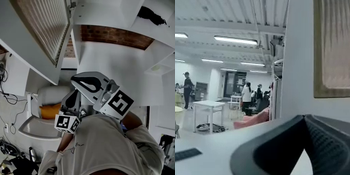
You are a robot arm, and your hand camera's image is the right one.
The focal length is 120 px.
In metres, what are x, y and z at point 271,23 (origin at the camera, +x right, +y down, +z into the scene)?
(0.154, -1.567, 2.639)

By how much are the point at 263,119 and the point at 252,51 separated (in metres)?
2.103

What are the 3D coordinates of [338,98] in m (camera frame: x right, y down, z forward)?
(0.109, 0.021, 0.149)

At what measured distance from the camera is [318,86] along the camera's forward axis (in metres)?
0.154

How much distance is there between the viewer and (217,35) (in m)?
3.214

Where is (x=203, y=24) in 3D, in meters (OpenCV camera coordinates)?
(-1.685, -1.533, 2.883)

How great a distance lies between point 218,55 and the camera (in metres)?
3.973

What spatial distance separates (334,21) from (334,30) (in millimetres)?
18

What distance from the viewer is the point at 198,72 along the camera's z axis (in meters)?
4.192

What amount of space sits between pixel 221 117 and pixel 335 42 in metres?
3.685

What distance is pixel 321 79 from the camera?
0.505 feet

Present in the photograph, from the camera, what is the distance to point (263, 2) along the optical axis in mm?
1906

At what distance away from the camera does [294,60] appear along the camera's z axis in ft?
0.522

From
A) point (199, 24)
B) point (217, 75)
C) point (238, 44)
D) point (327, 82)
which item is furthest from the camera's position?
point (217, 75)

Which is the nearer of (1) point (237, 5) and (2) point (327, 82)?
(2) point (327, 82)

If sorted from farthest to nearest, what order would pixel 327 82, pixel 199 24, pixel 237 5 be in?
pixel 199 24
pixel 237 5
pixel 327 82

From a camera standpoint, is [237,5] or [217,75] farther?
[217,75]

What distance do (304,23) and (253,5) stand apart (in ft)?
7.849

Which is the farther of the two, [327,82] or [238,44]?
[238,44]

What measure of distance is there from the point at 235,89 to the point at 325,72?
4102 millimetres

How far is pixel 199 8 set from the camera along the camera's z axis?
2.369 m

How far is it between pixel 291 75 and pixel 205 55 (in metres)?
4.555

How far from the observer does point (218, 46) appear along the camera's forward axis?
3.736 meters
